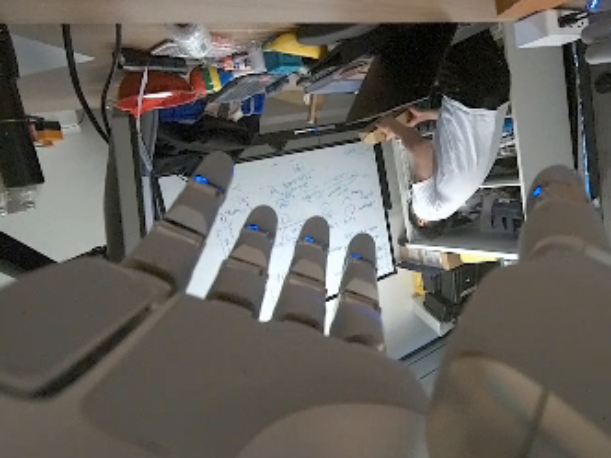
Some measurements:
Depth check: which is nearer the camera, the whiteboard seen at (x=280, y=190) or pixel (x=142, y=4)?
pixel (x=142, y=4)
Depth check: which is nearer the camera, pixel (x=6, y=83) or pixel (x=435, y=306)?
pixel (x=6, y=83)
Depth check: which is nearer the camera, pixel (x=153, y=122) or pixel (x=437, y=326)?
pixel (x=153, y=122)
